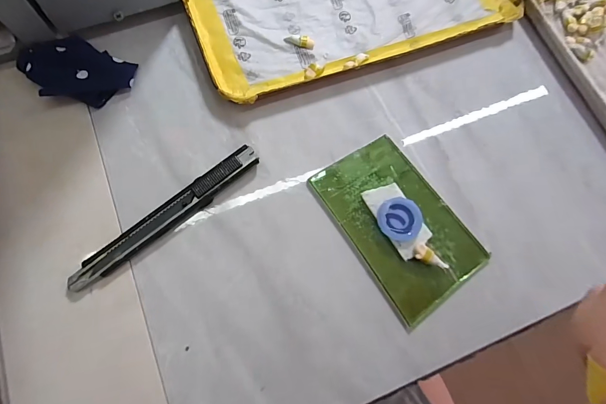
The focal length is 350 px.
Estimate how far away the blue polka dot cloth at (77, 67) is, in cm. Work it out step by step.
Edge pixels: (17, 55), (133, 81)
Real span parallel to the image plane ≈ 8.3 cm
Apparent span = √((133 − 17)² + (81 − 55)²) = 119 px
Distance = focal length × real span ÷ apparent span = 350 × 8.3 ÷ 119 = 24.4 cm
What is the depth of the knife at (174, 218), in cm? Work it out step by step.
Edge pixels: (68, 289), (255, 152)
Real span parallel to the image plane ≈ 14.6 cm
Apparent span = √((255 − 68)² + (289 − 152)²) = 232 px
Distance = focal length × real span ÷ apparent span = 350 × 14.6 ÷ 232 = 22.0 cm
